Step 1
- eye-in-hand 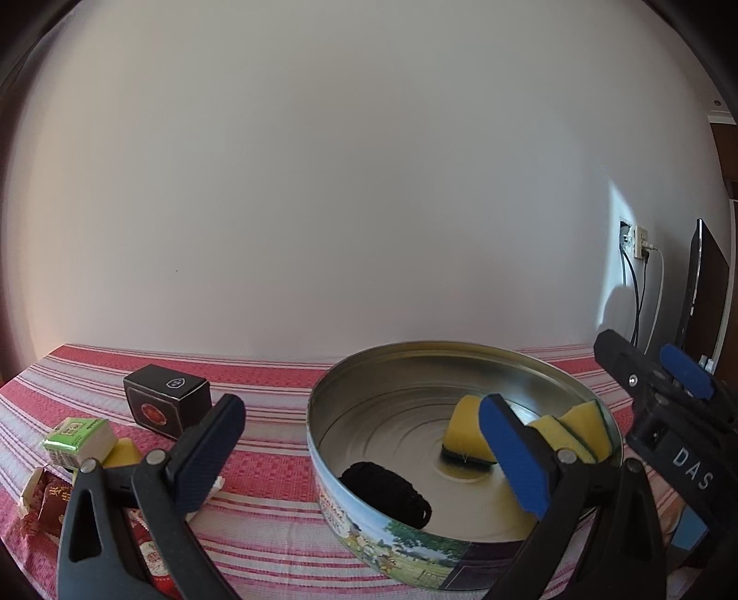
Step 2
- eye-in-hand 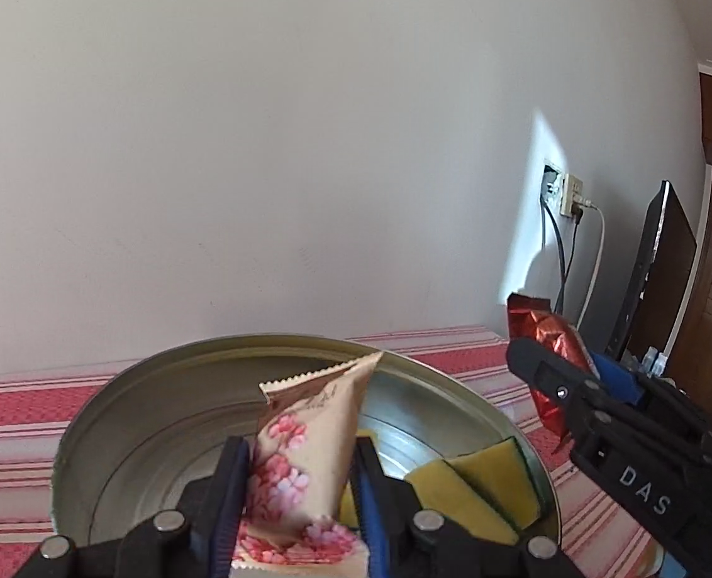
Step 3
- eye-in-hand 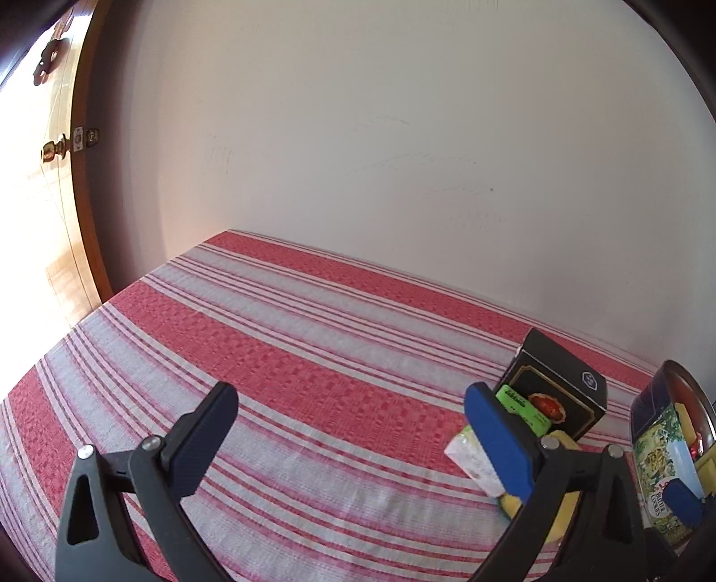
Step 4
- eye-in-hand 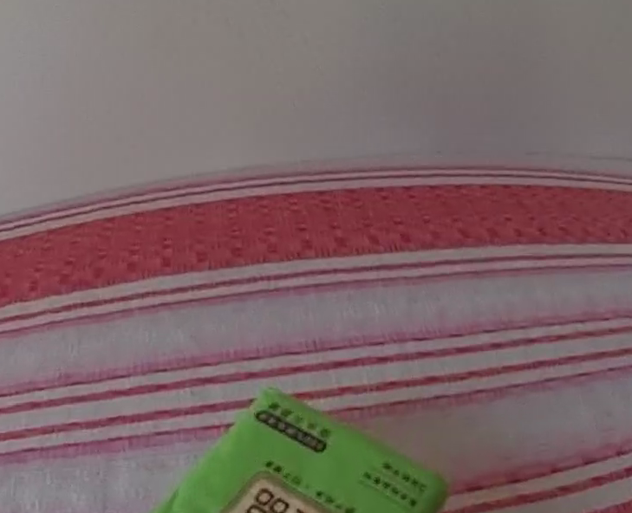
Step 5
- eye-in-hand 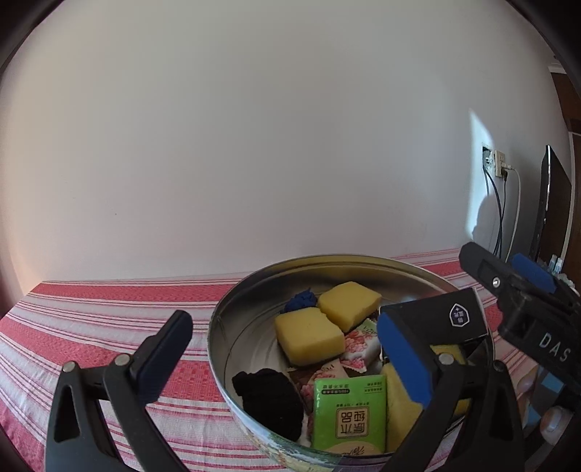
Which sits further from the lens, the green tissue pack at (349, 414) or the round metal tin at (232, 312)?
I'd go with the round metal tin.
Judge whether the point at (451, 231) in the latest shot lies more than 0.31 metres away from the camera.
yes
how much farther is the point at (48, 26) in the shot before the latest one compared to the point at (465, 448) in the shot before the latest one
0.054 metres, approximately.
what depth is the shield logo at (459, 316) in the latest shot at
Depth: 0.130 metres.
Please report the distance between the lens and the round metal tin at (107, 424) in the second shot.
The depth is 0.178 metres.
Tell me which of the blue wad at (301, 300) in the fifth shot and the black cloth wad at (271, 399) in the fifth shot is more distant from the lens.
It would be the blue wad.
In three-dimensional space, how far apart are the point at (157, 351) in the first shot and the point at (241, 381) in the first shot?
I get 0.204 metres.
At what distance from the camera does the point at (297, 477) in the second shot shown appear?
Somewhere near 0.099 metres.
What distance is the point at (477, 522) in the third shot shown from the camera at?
Roughly 0.113 metres from the viewpoint.
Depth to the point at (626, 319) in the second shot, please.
Around 0.668 metres.
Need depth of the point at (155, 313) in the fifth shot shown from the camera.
The camera is 0.300 metres from the point at (155, 313) in the fifth shot shown.
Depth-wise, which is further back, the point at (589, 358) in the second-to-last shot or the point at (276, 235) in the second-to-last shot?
The point at (276, 235) in the second-to-last shot is further.
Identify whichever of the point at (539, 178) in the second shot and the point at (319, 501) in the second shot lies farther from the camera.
That's the point at (539, 178) in the second shot.
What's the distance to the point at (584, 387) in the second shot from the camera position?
Around 0.138 metres.
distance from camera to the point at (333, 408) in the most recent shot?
Approximately 0.119 metres.
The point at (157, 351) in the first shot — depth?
Around 0.403 metres.
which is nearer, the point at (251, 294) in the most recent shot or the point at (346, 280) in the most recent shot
Should be the point at (251, 294) in the most recent shot.
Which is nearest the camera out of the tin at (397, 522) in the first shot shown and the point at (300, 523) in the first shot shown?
Going with the tin at (397, 522) in the first shot shown.
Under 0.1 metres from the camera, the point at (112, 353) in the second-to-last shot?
no
